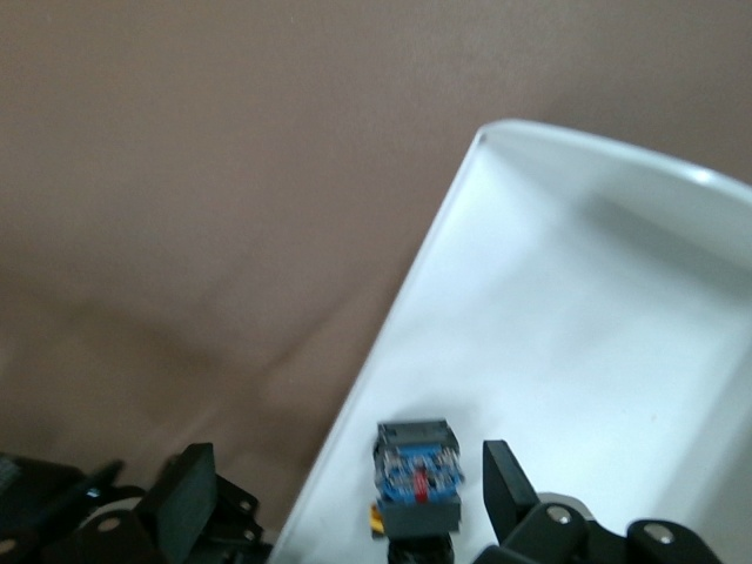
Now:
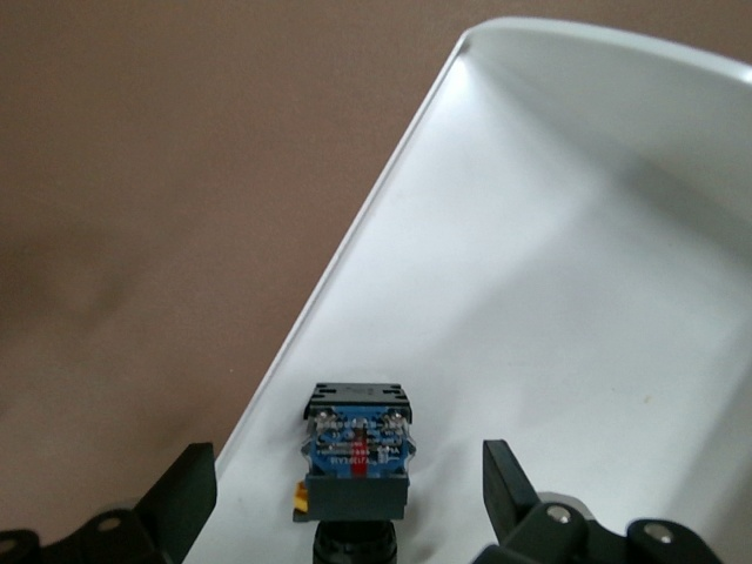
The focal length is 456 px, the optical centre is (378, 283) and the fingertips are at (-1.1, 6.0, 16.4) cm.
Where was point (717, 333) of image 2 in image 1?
[703, 349]
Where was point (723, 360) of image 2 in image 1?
[710, 369]
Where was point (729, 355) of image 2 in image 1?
[715, 365]
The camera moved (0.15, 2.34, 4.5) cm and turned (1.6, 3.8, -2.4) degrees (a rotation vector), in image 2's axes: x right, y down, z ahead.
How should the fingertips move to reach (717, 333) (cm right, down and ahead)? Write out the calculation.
Same point in image 1: (703, 349)
Lens distortion: small
Corrected for the turn = (703, 349) rotated by (-1.6, -3.8, 2.4) degrees = (658, 371)
Disparity in x = 658 - 717 = -59 px
Pixels from centre = 658 - 378 = 280 px
Depth = (focal length × move right - pixels from centre × move ahead) / disparity = (456 × 0.15 - 280 × 4.5) / (-59) = (68.4 - 1260) / (-59) = -1191.6 / (-59) = 20.2 cm
Right of the camera ≈ 15.2 cm
Down from the camera ≈ 2.2 cm
From the fingertips = (right, down, depth) - fingertips = (15.2, 2.2, 20.2) - (-1.1, 6.0, 16.4) = (16.3, -3.8, 3.8) cm
Between the fingers? no
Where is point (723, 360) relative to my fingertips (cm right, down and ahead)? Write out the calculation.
Same point in image 1: (710, 369)
Lens distortion: small
Corrected for the turn = (710, 369) rotated by (-1.6, -3.8, 2.4) degrees = (664, 391)
Disparity in x = 664 - 723 = -59 px
Pixels from centre = 664 - 378 = 286 px
Depth = (focal length × move right - pixels from centre × move ahead) / disparity = (456 × 0.15 - 286 × 4.5) / (-59) = (68.4 - 1287) / (-59) = -1218.6 / (-59) = 20.7 cm
Right of the camera = (x - centre x) × depth / focal length = (723 - 378) × 20.7 / 456 = 15.7 cm
Down from the camera = (y - centre y) × depth / focal length = (360 - 283) × 20.7 / 456 = 3.5 cm
From the fingertips = (right, down, depth) - fingertips = (15.7, 3.5, 20.7) - (-1.1, 6.0, 16.4) = (16.8, -2.5, 4.3) cm
Between the fingers? no
